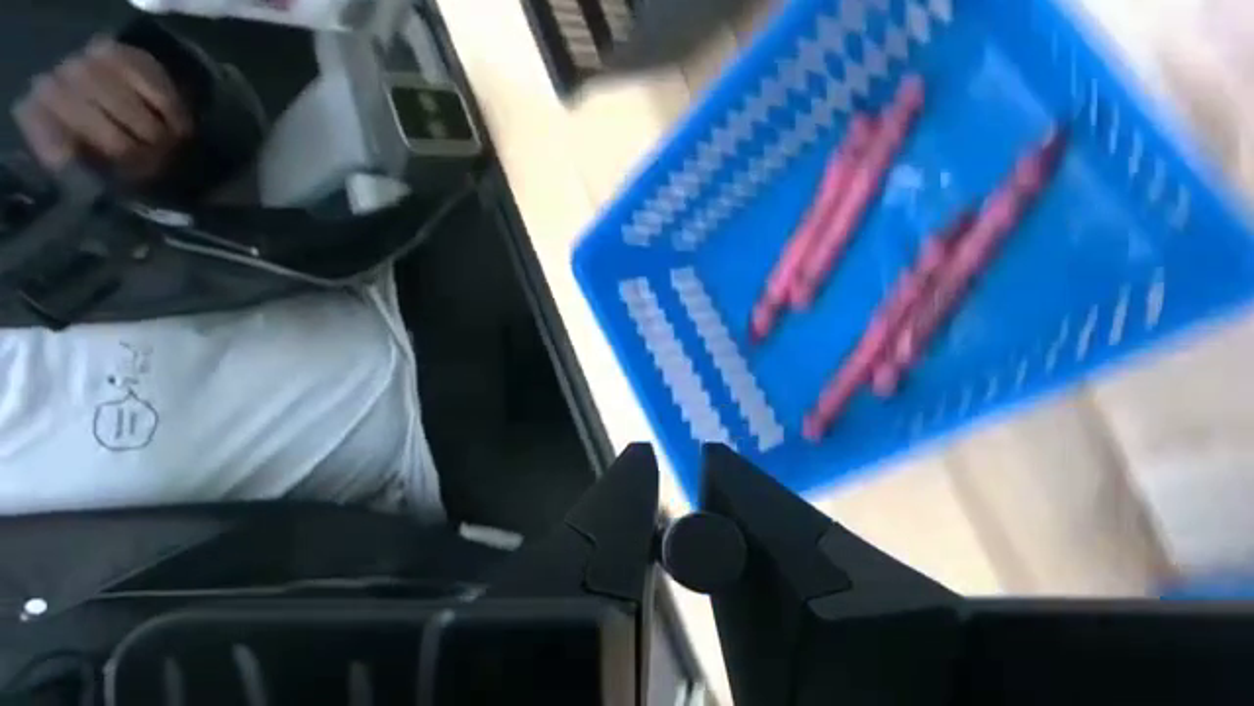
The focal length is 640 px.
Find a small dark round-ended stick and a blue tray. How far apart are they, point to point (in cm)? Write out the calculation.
Small dark round-ended stick: at (690, 550), depth ≈ 7.4 cm
Blue tray: at (921, 234), depth ≈ 19.1 cm
Gap in the image plane ≈ 10.2 cm
Depth gap = 19.1 − 7.4 = 11.7 cm
Distance = √(gap in the image plane² + depth gap²) = √(10.2² + 11.7²) = 15.5 cm
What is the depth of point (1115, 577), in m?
0.173
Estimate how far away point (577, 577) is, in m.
0.062
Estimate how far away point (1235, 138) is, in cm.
14.3
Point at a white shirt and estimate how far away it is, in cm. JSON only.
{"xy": [216, 410], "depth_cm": 37.0}
